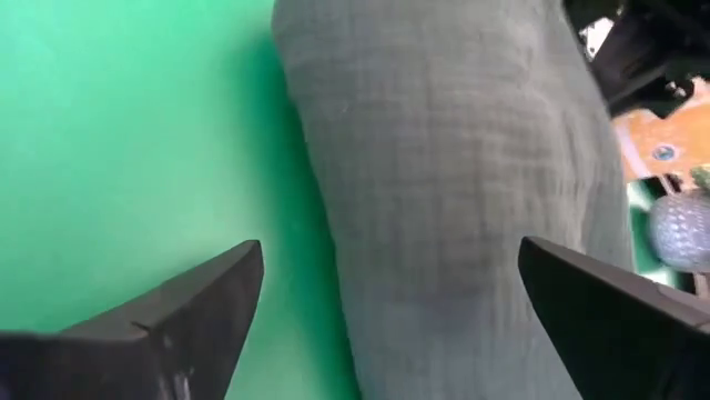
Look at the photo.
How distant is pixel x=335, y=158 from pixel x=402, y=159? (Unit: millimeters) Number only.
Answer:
22
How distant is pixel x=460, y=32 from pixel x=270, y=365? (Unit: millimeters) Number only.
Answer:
129
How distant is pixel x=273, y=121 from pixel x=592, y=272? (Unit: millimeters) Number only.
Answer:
122
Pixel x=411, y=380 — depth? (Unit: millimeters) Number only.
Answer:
122
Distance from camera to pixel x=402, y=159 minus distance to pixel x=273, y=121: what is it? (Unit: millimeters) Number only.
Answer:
-39
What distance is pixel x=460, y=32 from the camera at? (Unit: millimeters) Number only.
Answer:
116
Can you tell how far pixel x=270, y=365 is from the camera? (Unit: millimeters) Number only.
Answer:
126
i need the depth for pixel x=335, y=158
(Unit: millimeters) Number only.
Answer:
120
